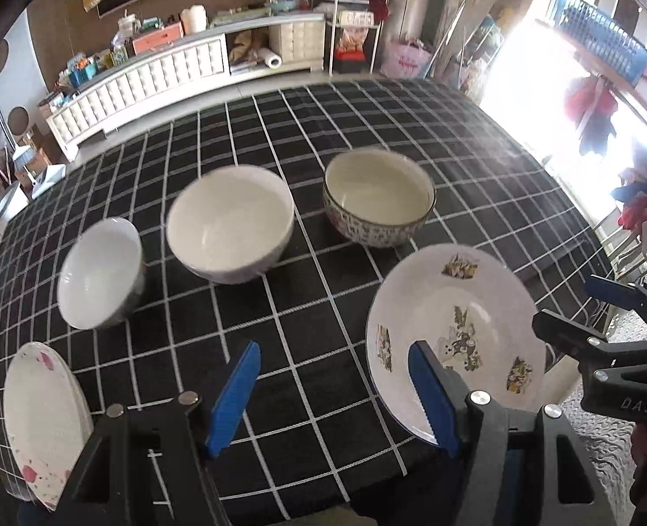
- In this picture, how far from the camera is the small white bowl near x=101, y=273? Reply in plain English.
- Relative to the camera, the small white bowl near x=101, y=273 sits at a depth of 8.3 in.
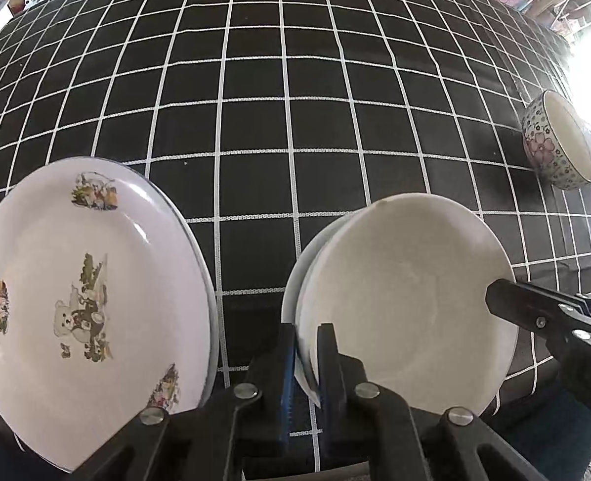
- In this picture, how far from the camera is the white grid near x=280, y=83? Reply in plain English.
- Relative to the camera, the white grid near x=280, y=83 sits at a depth of 8.5 in.
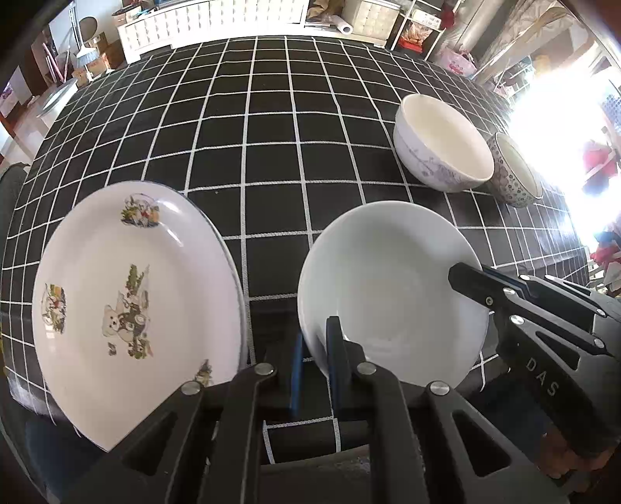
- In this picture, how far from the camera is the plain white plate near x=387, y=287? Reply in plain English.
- Relative to the camera, the plain white plate near x=387, y=287 sits at a depth of 5.8 in.
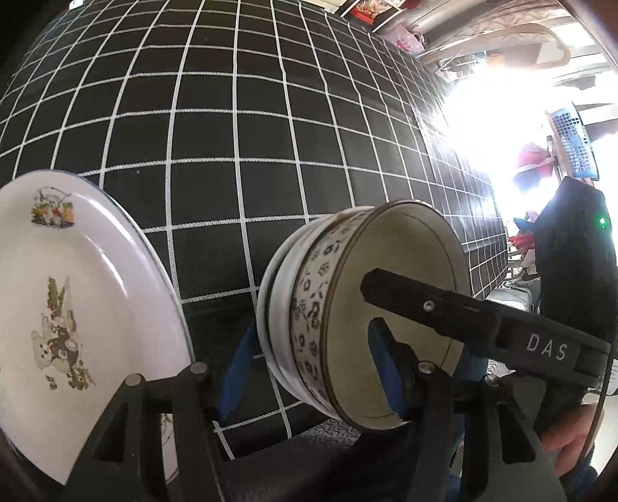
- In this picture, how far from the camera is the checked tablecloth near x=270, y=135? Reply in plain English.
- Relative to the camera, the checked tablecloth near x=270, y=135 sits at a depth of 5.9 in.
